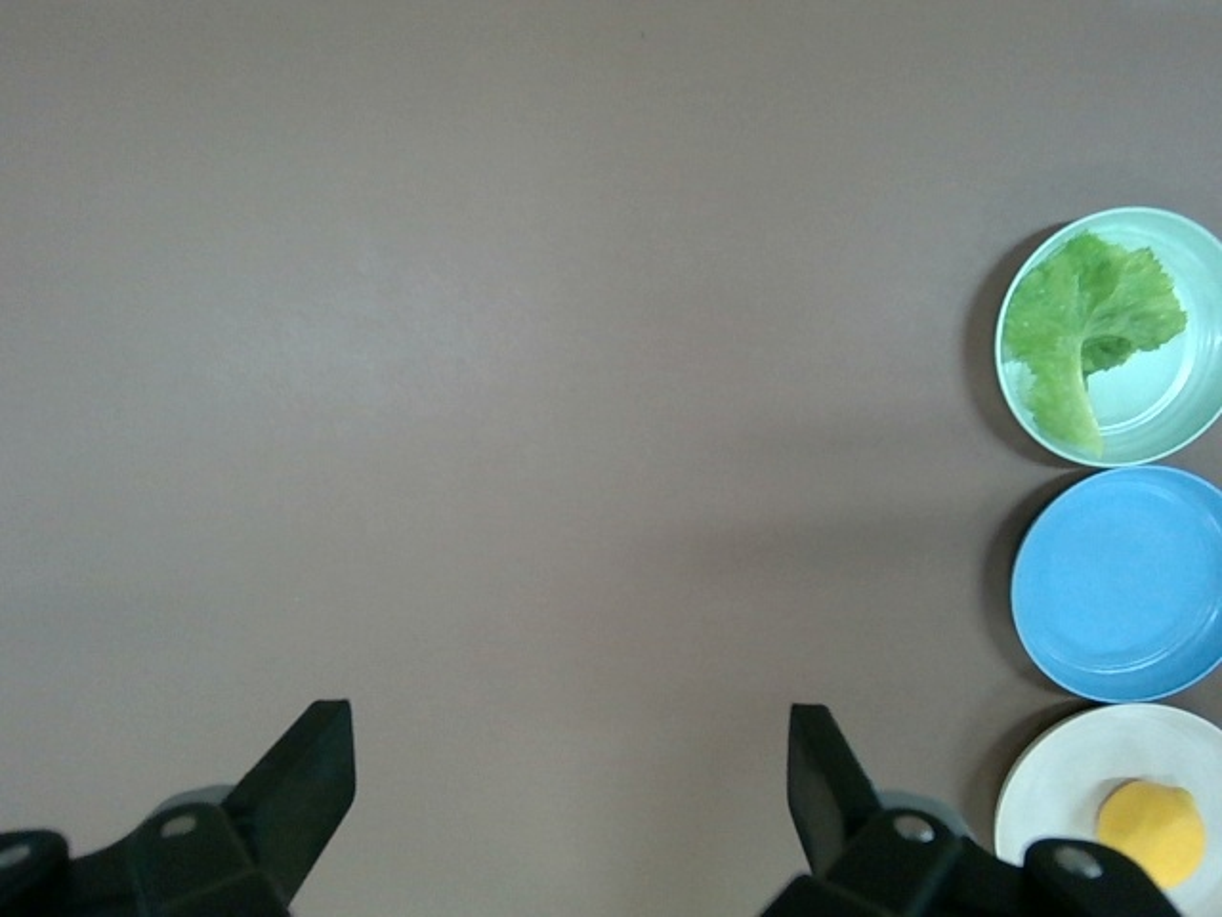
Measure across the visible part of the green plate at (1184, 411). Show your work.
True span ≈ 19.9 cm
Opposite edges: (1108, 211), (1108, 467)
Apparent span = 467 - 211 = 256 px
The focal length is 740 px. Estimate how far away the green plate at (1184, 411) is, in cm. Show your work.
Distance = focal length × true span / apparent span = 740 × 19.9 / 256 = 57.5 cm
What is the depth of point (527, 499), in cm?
60.8
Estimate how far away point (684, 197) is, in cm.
57.9
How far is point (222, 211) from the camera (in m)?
0.580
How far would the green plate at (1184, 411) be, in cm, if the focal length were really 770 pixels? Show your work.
Distance = focal length × true span / apparent span = 770 × 19.9 / 256 = 59.9 cm
